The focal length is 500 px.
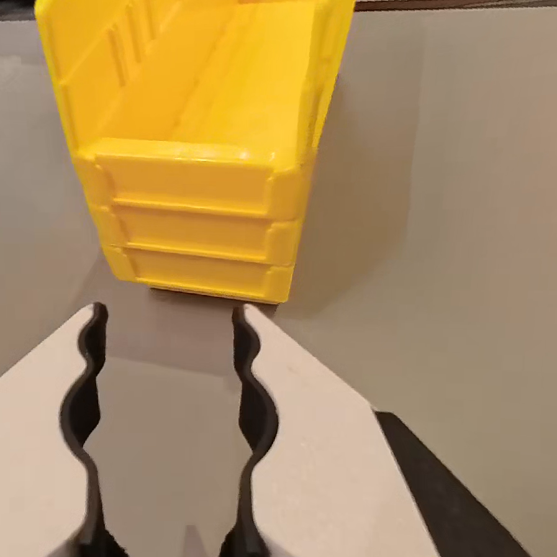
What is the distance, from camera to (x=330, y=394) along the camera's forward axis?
99 millimetres

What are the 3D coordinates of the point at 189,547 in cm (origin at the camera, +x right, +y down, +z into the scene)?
(-3.8, 11.8, 19.8)

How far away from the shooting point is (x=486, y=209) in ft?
1.143

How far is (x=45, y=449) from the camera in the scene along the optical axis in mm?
74

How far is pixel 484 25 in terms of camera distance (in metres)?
0.508

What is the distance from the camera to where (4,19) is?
57.0 cm

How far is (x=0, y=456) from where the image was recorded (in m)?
0.072

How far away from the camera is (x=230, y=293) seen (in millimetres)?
262

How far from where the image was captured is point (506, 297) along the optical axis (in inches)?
11.83

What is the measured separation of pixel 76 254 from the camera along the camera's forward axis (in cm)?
31.9

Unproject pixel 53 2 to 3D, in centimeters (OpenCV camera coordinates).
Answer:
(-8.7, -10.2, 19.6)
